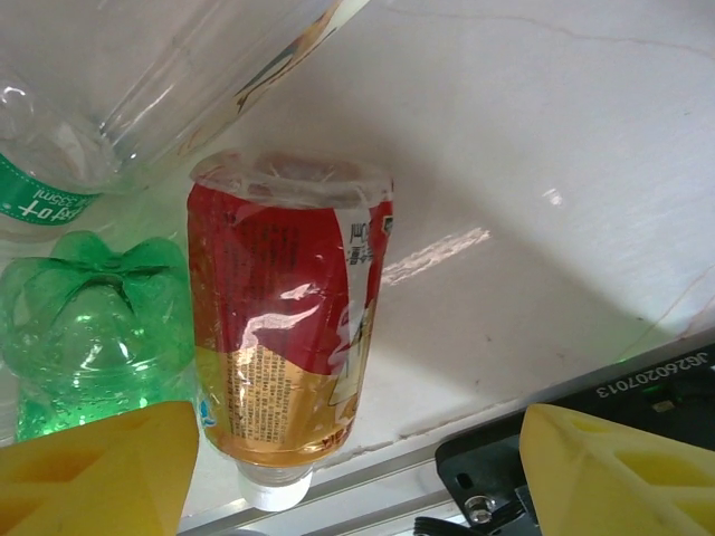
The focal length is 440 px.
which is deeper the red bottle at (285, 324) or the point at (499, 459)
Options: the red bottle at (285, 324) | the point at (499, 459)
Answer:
the point at (499, 459)
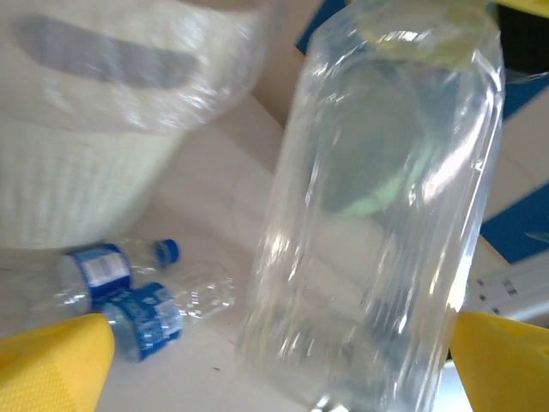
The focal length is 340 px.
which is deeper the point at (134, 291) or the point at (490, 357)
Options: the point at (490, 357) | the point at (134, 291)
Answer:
the point at (134, 291)
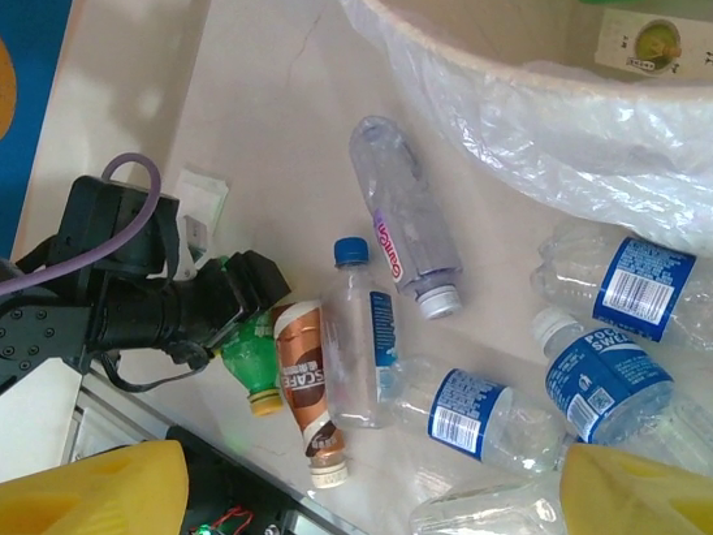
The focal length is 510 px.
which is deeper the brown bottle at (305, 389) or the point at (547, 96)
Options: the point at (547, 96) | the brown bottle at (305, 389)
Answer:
the brown bottle at (305, 389)
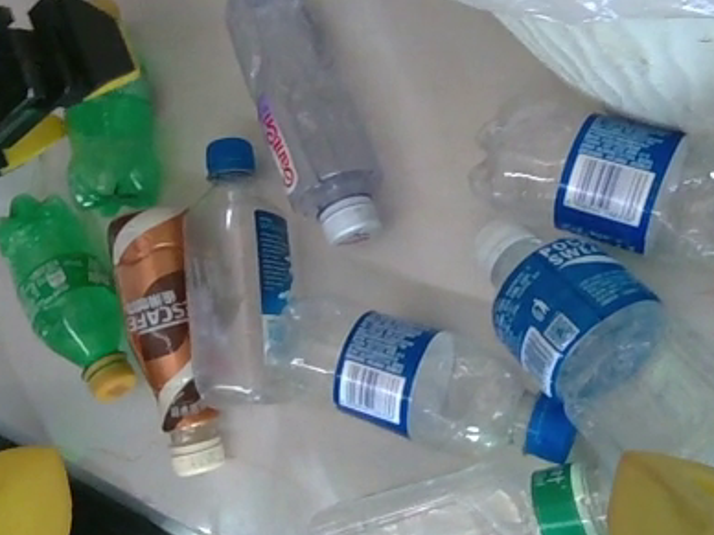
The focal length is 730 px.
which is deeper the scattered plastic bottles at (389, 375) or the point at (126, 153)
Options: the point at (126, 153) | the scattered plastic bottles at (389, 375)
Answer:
the point at (126, 153)
